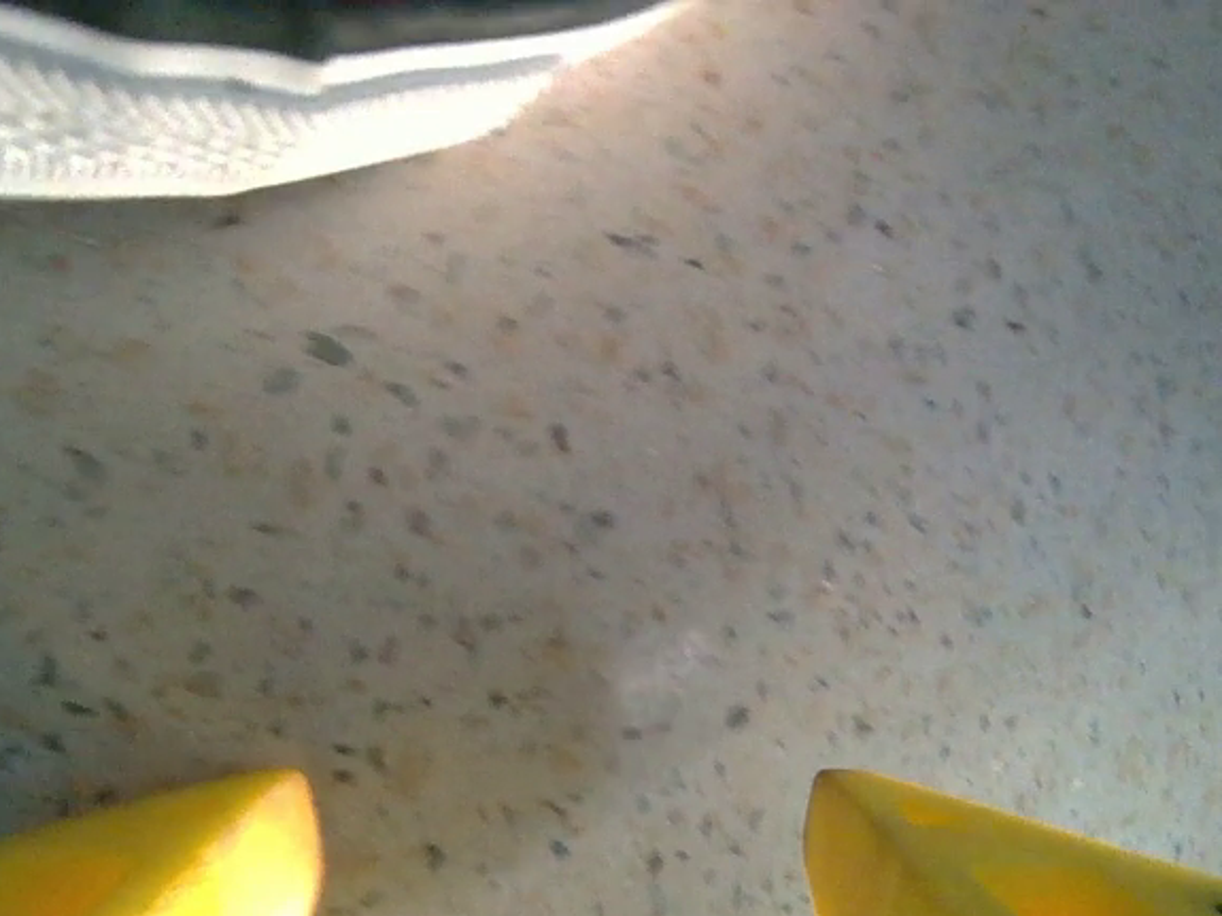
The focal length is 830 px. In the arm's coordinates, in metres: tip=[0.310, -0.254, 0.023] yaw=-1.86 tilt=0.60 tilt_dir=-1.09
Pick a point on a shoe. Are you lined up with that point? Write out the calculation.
Shoe: at (28, 96)
Going straight down, the gripper lands at: (513, 777)
Offset right in the picture ≈ -0.048 m
Offset up in the picture ≈ 0.068 m
Picture right, in the arm's axes = (cos(yaw), sin(yaw)) = (cos(-1.86), sin(-1.86)) = (-0.285, -0.958)
Picture up, in the arm's axes = (-sin(yaw), cos(yaw)) = (0.958, -0.285)
Move = offset right · picture right + offset up · picture up = -0.048 · (-0.285, -0.958) + 0.068 · (0.958, -0.285) = (0.079, 0.027) m
New position = tip + move = (0.310, -0.254) + (0.079, 0.027) = (0.389, -0.227) m
Length of the move = √(0.079² + 0.027²) = 0.083 m
Lined up (within 0.02 m)? 0.083 ≥ 0.02, so no
